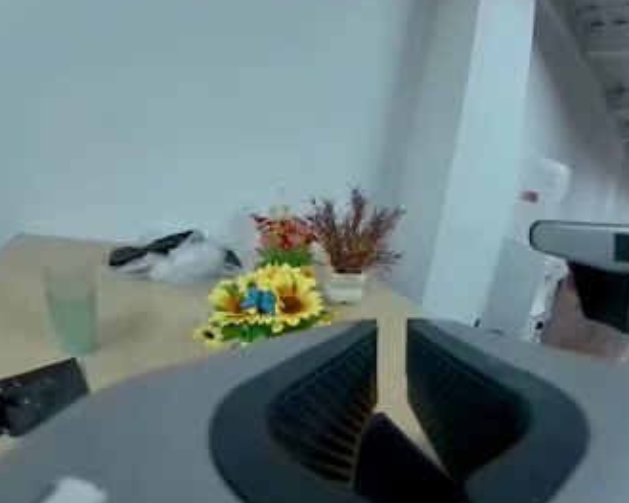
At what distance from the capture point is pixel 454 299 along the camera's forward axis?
1.243 metres

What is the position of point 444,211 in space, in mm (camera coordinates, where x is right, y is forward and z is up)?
(499, 1031, 144)

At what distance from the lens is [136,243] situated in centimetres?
85.4

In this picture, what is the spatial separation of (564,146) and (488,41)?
6.733ft

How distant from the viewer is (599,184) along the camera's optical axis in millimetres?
2812

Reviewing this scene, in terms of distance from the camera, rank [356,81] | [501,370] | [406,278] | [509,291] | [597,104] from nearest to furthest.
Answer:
[501,370], [356,81], [406,278], [509,291], [597,104]

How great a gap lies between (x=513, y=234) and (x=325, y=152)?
1.227m

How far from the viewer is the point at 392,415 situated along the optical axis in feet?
1.331

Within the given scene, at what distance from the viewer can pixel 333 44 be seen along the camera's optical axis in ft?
2.777

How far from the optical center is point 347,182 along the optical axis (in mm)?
1085

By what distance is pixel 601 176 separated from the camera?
2.777m

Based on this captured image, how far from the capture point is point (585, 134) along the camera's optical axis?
217.6cm

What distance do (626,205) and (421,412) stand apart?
570.9 cm

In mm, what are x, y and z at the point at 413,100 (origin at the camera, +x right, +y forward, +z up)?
(413, 1074, 651)

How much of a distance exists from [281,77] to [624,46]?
3.242 m

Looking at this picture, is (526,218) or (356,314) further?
(526,218)

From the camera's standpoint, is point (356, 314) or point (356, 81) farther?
point (356, 81)

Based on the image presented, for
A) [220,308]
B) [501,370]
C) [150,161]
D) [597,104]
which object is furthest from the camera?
[597,104]

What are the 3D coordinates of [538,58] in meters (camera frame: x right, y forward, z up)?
(1.670, 1.427, 1.442)

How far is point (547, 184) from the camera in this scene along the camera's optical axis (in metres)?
1.214

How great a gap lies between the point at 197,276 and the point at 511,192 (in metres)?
1.382

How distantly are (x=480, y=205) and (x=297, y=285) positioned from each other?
104.9cm
